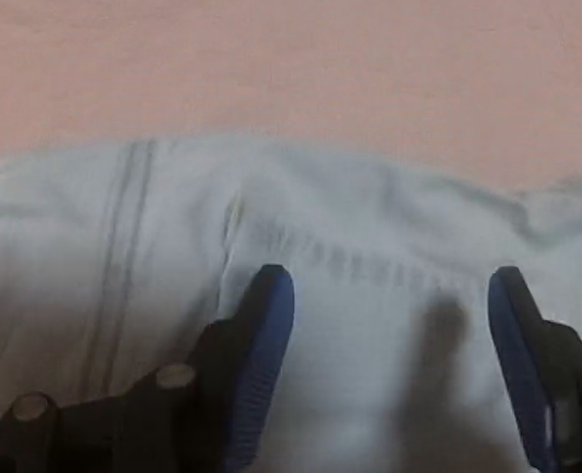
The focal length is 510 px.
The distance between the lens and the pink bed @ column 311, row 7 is 22 centimeters.
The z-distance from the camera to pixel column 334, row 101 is 19 centimeters.
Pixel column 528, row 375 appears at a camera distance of 8 centimeters.
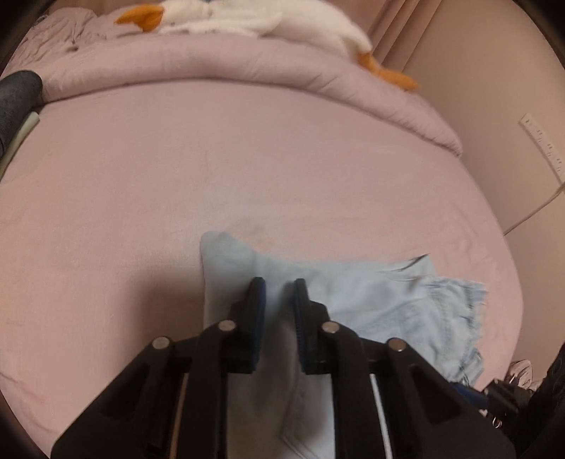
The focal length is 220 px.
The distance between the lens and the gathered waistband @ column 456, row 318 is 16 centimeters.
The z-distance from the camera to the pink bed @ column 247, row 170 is 20 centimeters.
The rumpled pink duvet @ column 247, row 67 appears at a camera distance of 27 centimeters.
